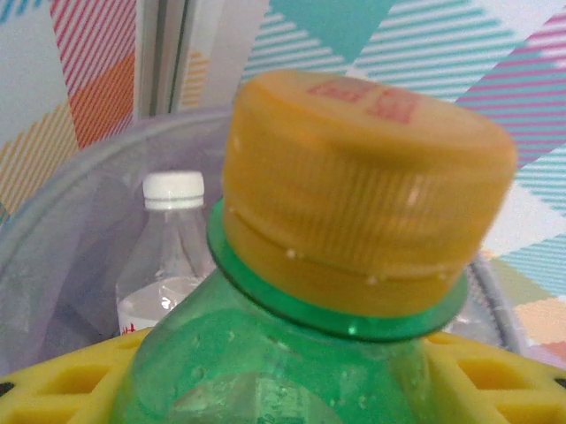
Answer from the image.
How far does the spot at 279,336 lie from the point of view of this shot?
Around 5.8cm.
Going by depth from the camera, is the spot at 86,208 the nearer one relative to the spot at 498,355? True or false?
False.
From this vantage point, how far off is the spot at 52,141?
Around 30.2cm.
